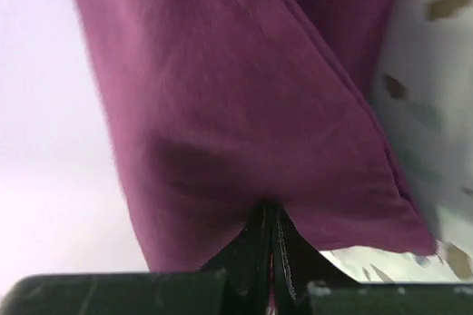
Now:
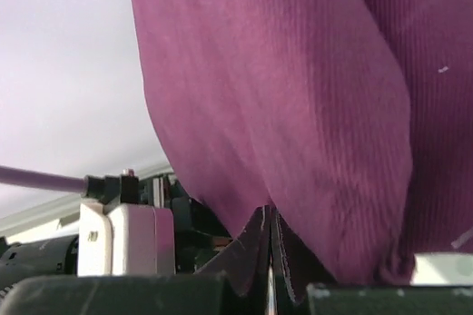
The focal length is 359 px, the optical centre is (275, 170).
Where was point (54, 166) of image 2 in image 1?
hidden
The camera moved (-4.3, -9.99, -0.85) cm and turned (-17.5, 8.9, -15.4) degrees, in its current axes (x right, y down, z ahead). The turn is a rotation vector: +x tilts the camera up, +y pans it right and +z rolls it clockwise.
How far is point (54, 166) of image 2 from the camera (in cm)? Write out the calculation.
In image 1: hidden, so can't triangulate
Estimated depth ≈ 73.8 cm
